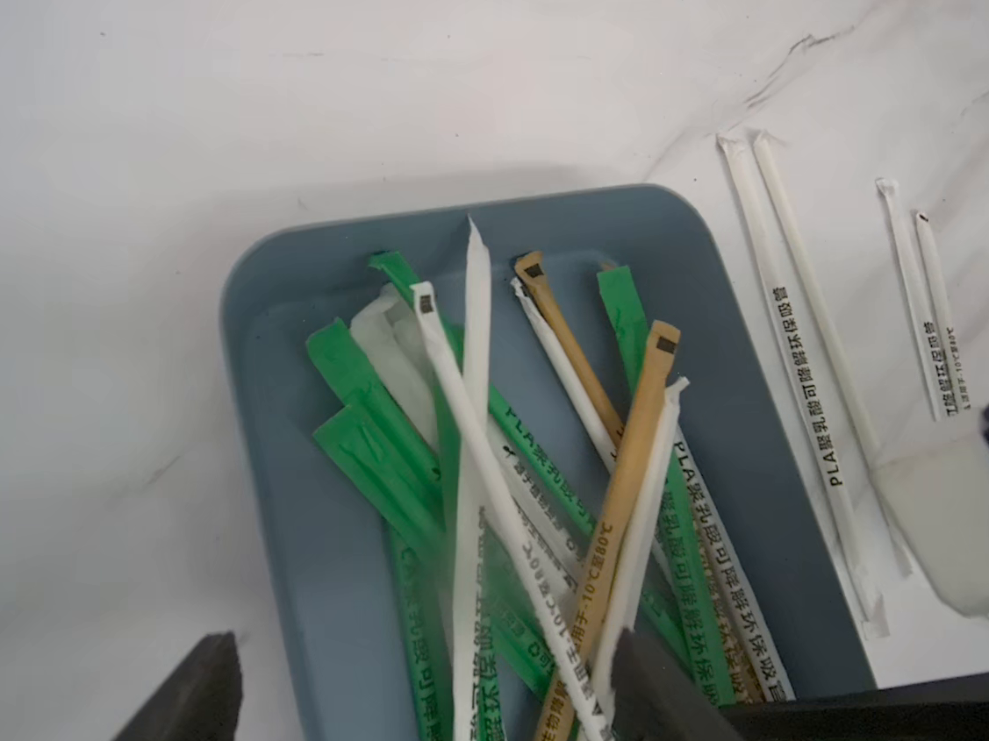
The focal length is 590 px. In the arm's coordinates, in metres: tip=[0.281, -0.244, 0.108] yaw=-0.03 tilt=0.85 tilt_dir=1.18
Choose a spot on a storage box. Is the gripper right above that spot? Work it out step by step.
Storage box: pixel (324, 625)
Where the gripper would land: (313, 611)
Offset right in the image ≈ 0.003 m
Offset up in the image ≈ -0.004 m
Image right, in the arm's axes = (cos(yaw), sin(yaw)) = (cos(-0.03), sin(-0.03)) = (1.000, -0.030)
Image up, in the arm's axes = (-sin(yaw), cos(yaw)) = (0.030, 1.000)
Move = offset right × image right + offset up × image up = 0.003 × (1.000, -0.030) + (-0.004) × (0.030, 1.000) = (0.003, -0.004) m
Goal = tip + move = (0.281, -0.244) + (0.003, -0.004) = (0.284, -0.248) m
Length of the move = √(0.003² + (-0.004)²) = 0.005 m
Lined up (within 0.02 m)? 0.005 < 0.02, so yes
